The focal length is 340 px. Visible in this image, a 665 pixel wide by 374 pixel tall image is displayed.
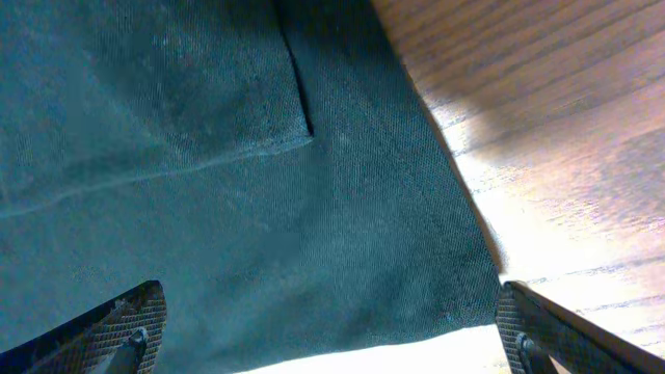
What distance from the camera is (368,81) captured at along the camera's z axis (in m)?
0.123

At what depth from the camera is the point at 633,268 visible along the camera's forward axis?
0.439 feet

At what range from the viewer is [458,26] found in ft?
0.361

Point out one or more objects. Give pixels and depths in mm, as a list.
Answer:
- shirt (209, 156): 145 mm

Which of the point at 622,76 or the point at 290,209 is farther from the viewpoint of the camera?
the point at 290,209

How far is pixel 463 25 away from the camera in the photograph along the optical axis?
10.9 centimetres

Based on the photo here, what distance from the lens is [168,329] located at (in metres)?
0.204

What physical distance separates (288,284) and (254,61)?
0.350 feet

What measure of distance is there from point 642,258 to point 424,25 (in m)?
0.124

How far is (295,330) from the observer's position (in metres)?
0.184

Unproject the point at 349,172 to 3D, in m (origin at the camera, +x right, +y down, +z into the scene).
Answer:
(0.008, -0.005, 0.139)

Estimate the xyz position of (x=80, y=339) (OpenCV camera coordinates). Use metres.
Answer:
(-0.050, 0.031, 0.067)

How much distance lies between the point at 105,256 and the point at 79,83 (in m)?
0.096

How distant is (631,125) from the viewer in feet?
0.369

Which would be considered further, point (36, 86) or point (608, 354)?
point (36, 86)

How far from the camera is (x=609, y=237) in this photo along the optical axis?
5.13 inches

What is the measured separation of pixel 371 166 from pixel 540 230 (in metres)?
0.072

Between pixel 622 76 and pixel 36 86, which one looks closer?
pixel 622 76
